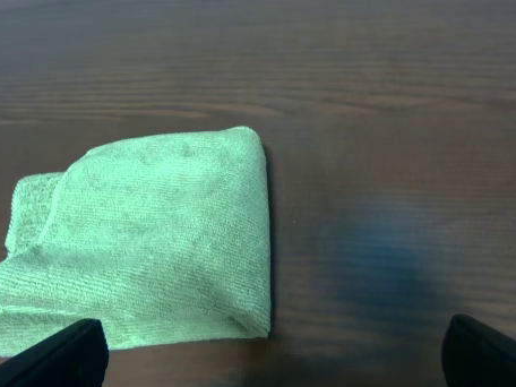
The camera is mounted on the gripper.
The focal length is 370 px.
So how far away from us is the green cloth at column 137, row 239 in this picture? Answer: 19.2cm
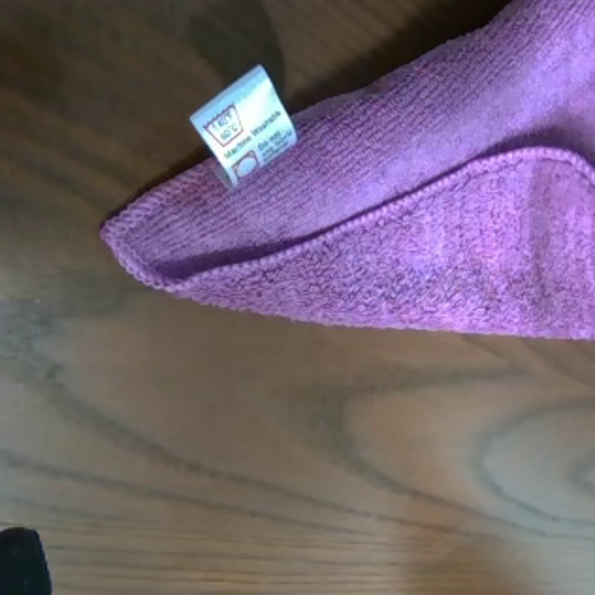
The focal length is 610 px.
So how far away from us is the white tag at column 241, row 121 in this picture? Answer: 14.1cm
